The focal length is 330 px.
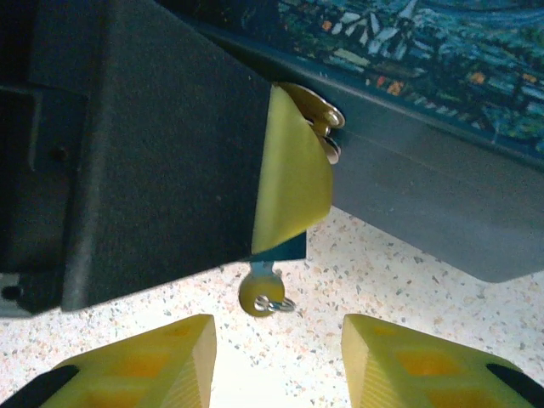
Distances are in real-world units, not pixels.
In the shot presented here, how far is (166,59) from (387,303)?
0.488 feet

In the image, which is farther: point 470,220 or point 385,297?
point 385,297

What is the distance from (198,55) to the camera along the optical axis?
0.064 m

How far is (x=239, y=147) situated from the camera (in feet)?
0.221

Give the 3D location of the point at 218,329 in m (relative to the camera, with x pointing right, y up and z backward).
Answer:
(-0.030, -0.067, -0.184)

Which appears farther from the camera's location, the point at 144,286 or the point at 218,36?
the point at 218,36

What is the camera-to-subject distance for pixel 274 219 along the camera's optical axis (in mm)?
71

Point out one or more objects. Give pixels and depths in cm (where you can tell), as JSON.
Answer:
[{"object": "key", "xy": [257, 293], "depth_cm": 9.7}, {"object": "tin", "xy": [425, 188]}, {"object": "padlock", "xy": [325, 119], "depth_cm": 8.6}]

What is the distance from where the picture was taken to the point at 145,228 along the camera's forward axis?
0.061 meters

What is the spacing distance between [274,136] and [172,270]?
34 mm

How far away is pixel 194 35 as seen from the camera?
6.4 cm

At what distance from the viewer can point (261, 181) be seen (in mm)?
69

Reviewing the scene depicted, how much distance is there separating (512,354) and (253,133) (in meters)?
0.161

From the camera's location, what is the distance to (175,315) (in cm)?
19.1

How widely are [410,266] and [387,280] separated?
1.3 cm

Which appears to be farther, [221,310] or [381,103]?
[221,310]

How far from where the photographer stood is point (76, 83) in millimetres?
61

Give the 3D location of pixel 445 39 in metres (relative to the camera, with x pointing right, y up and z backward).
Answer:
(0.038, 0.037, -0.072)
